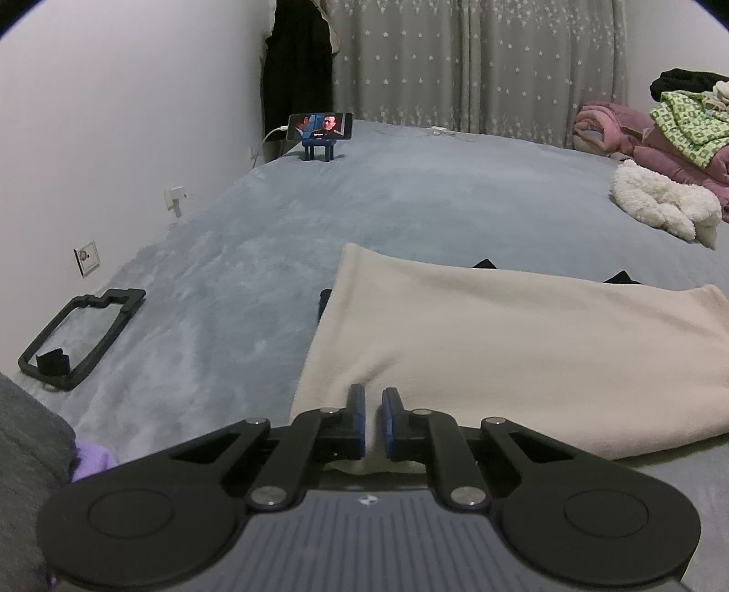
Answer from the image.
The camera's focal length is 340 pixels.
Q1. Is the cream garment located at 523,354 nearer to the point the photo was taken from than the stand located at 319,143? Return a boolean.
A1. true

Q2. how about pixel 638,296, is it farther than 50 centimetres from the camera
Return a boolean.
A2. false

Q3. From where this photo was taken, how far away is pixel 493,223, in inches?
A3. 15.7 inches

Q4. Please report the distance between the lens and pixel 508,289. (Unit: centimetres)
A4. 23.5 centimetres

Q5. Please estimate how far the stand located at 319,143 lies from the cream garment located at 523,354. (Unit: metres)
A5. 0.746 metres

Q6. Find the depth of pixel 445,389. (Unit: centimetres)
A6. 16.7 centimetres

